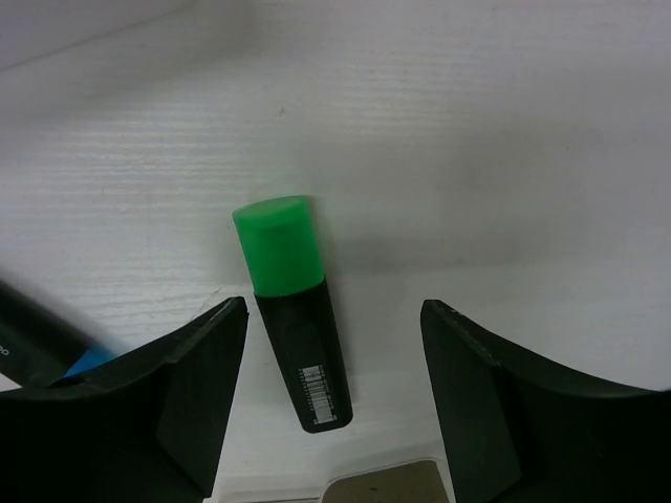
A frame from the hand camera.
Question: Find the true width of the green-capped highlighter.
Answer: Just about 2.6cm.

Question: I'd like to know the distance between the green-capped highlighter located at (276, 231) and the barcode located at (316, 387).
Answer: That's roughly 7.0cm.

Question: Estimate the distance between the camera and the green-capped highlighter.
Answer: Its depth is about 14.2cm.

